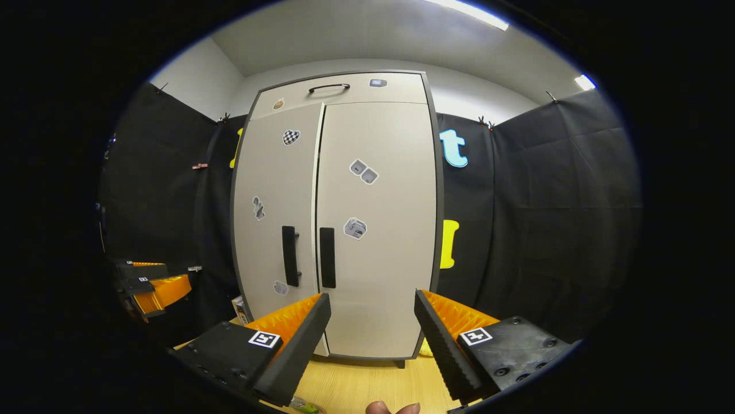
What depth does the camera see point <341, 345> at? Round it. approximately 0.37 m
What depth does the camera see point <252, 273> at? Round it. approximately 0.39 m
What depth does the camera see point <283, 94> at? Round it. approximately 0.41 m
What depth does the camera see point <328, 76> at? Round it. approximately 0.41 m
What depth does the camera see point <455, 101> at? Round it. approximately 1.09 m
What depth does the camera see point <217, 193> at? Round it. approximately 0.84 m
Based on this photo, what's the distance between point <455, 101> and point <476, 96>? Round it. approximately 0.33 m
